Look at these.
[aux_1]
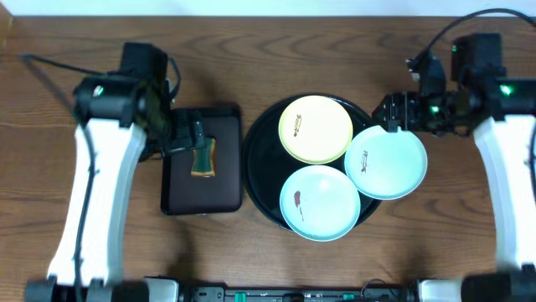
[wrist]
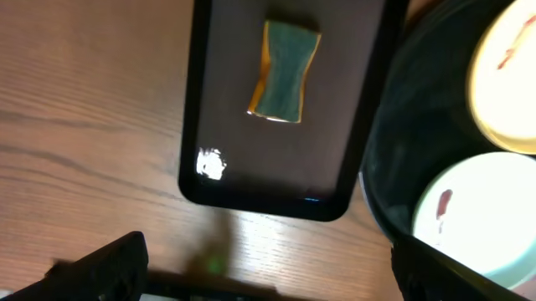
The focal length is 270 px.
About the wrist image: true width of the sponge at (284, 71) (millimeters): 46
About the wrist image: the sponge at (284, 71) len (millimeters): 91
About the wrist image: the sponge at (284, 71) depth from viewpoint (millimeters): 261
